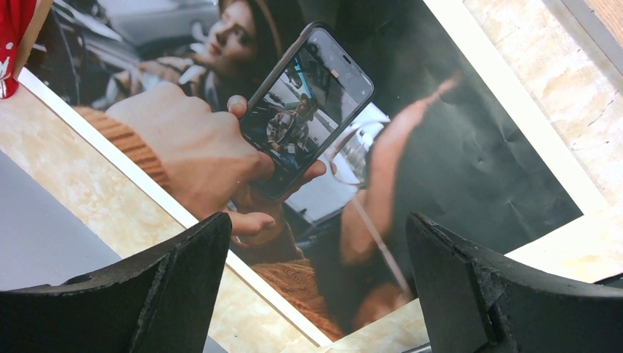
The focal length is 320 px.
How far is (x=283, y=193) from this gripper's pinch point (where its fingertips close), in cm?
13.9

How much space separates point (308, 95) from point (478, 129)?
0.130m

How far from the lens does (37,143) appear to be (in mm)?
309

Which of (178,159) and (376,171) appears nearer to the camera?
(376,171)

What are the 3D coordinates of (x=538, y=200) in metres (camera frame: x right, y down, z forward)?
(0.176, 0.019, 0.249)

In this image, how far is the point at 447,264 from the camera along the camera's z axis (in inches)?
3.93

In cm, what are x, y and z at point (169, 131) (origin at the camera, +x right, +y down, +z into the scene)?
(-12.9, -4.0, 27.7)

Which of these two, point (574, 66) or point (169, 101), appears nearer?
point (574, 66)

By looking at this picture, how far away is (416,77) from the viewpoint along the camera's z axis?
227mm

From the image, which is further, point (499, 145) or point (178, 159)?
point (178, 159)

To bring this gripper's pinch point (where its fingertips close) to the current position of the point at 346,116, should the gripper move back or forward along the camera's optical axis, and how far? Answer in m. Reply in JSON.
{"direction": "forward", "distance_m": 0.098}

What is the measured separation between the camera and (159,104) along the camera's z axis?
0.267m

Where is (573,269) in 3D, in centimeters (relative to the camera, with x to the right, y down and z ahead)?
(22.3, 8.1, 27.2)

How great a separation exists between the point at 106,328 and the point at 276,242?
9.85 inches

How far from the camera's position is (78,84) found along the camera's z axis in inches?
10.64

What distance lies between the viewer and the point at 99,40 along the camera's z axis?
0.251m

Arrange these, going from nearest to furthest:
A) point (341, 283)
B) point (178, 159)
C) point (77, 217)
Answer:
point (178, 159) → point (341, 283) → point (77, 217)

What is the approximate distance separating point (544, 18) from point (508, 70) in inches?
1.38

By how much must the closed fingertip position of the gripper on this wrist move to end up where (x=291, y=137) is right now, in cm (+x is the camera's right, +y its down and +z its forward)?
(-2.1, -5.1, 11.2)

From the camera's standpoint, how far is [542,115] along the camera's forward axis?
22.4 centimetres

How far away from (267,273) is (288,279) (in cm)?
2.2

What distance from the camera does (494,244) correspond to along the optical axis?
0.270 meters

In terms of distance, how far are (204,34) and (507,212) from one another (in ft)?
0.907

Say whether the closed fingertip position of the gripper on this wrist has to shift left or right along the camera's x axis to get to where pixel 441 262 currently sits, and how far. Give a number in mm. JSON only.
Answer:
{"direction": "right", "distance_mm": 41}

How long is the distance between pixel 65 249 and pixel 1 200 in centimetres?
8.2

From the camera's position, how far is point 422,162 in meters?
0.252

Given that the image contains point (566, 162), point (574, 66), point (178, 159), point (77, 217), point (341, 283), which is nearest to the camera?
point (574, 66)
